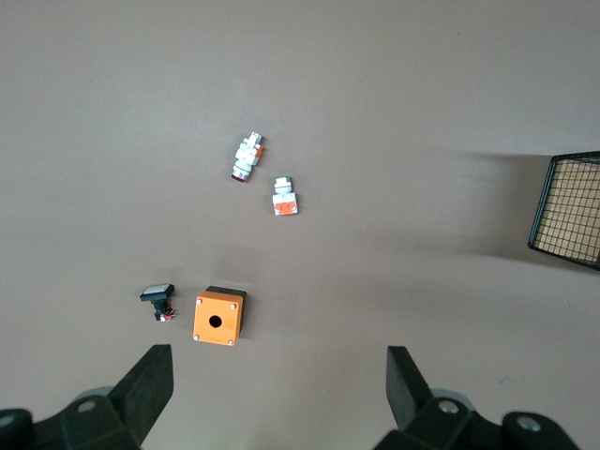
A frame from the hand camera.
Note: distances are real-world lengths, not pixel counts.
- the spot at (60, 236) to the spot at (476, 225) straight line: 74.1cm
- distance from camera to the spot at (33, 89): 62.4cm
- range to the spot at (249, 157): 58.6cm
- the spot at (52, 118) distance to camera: 63.0cm
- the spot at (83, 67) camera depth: 61.5cm
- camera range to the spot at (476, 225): 61.6cm
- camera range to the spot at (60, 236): 65.9cm
